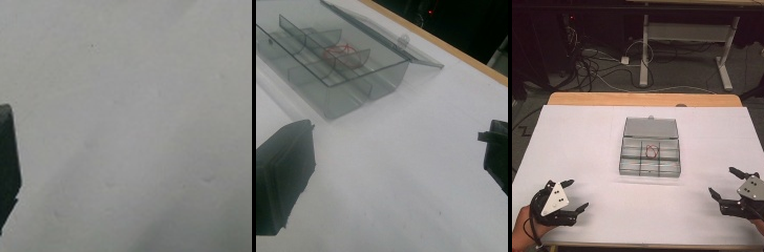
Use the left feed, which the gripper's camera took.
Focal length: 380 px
Depth reading at the point at x=6, y=35, in cm?
=> 21.3
Distance of the point at x=81, y=111 from camera < 20 cm?
=> yes
what is distance of the point at x=214, y=31 to the camera
[cm]
=> 17.0
Pick the nearer of the point at x=197, y=151 and the point at x=225, y=56.
=> point at x=197, y=151
Depth to the point at x=201, y=88, please. [cm]
=> 15.3
Estimate the camera's range to the point at x=142, y=156. [cm]
=> 14.3
Measure the straight-line distance from the point at x=225, y=56 to the point at x=81, y=111. [cm]
=> 6.6
